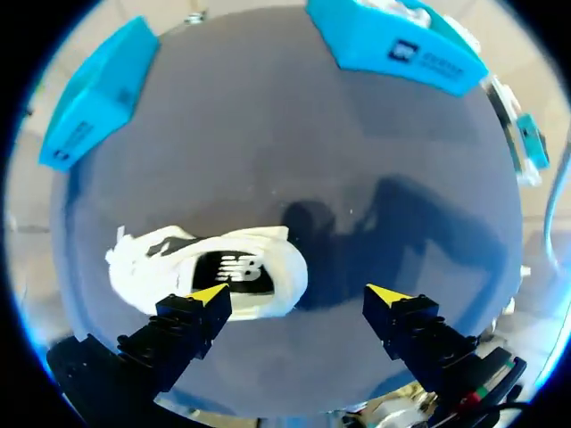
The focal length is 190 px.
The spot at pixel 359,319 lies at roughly 23.6 centimetres from the camera.
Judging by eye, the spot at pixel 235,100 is 23.1 centimetres from the camera.
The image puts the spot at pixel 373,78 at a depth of 24.8 centimetres.
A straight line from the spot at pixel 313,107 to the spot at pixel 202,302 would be 26.9 centimetres long.
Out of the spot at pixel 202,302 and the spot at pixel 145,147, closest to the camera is the spot at pixel 202,302.
